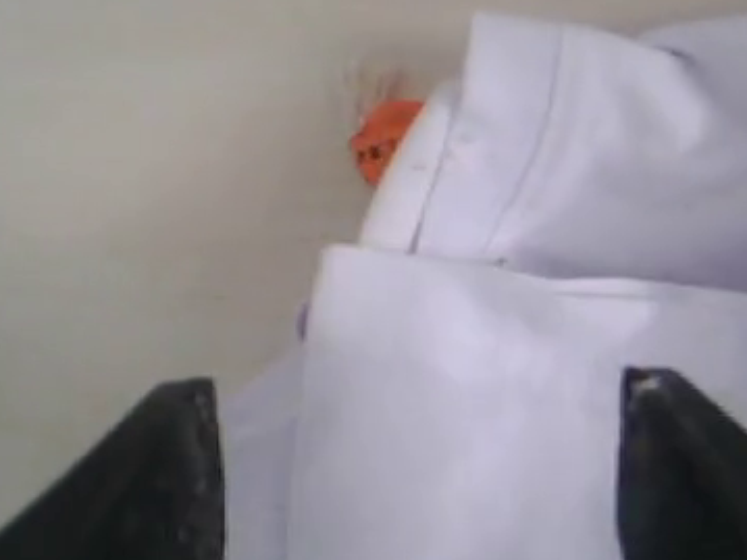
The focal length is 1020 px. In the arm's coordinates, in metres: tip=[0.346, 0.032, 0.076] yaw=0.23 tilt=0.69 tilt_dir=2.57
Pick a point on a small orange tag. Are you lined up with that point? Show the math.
Small orange tag: at (388, 142)
Going straight down, the gripper lands at: (667, 385)
Gap right in the image: about -0.067 m
Gap up in the image: about 0.055 m
Image right, in the arm's axes = (cos(yaw), sin(yaw)) = (cos(0.23), sin(0.23)) = (0.974, 0.228)
Image up, in the arm's axes = (-sin(yaw), cos(yaw)) = (-0.228, 0.974)
Move = gap right * image right + gap up * image up = -0.067 * (0.974, 0.228) + 0.055 * (-0.228, 0.974) = (-0.078, 0.038) m
Target = tip + move = (0.346, 0.032) + (-0.078, 0.038) = (0.268, 0.070) m
Length of the move = sqrt((-0.078)^2 + 0.038^2) = 0.087 m
Lined up (within 0.02 m)? 0.087 >= 0.02, so no
